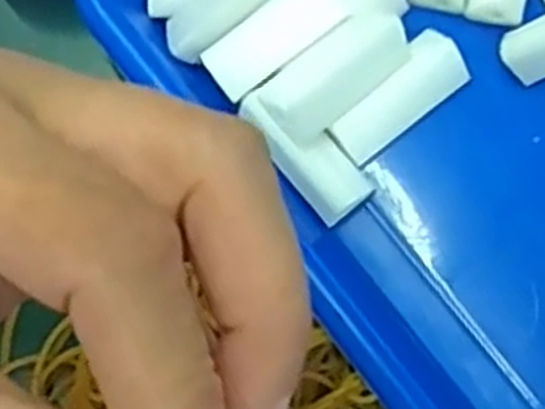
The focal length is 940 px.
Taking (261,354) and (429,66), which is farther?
(429,66)

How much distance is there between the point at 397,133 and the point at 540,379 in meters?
0.086

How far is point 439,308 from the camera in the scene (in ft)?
0.945

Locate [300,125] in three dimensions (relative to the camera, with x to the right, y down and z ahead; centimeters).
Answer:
(0.8, -2.3, 27.5)

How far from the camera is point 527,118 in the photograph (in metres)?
0.291

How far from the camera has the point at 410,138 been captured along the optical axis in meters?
0.292

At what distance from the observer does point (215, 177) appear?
14.4cm

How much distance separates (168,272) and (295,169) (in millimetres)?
152

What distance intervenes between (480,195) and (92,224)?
0.186m

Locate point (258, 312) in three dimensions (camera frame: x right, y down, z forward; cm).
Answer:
(-0.2, 1.6, 14.3)

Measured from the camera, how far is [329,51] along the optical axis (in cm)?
27.9

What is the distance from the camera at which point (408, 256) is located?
28.9cm

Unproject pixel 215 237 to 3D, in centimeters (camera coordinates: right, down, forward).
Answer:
(-0.9, 0.5, 14.3)

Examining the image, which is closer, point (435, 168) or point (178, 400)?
point (178, 400)

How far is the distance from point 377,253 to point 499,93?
63 millimetres

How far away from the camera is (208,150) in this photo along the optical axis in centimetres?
14.5

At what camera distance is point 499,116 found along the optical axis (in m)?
0.292

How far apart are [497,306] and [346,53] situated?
3.52 inches

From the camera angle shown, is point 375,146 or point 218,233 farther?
point 375,146

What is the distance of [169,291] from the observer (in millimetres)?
130

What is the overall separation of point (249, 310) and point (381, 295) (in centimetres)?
15.4
